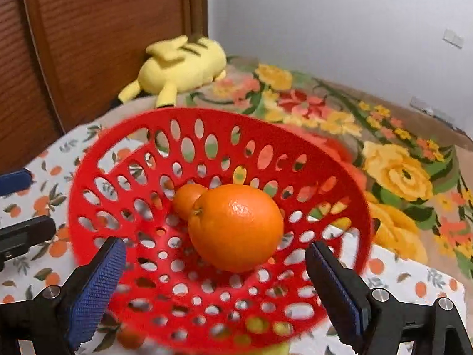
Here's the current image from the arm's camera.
1. Answer up or down. In the frame, which way is the big orange at pixel (235,224) from the red basket at pixel (200,309)?
up
2. Looking at the gripper camera image, is the big orange at pixel (235,224) wider than 30 millimetres? Yes or no?
Yes
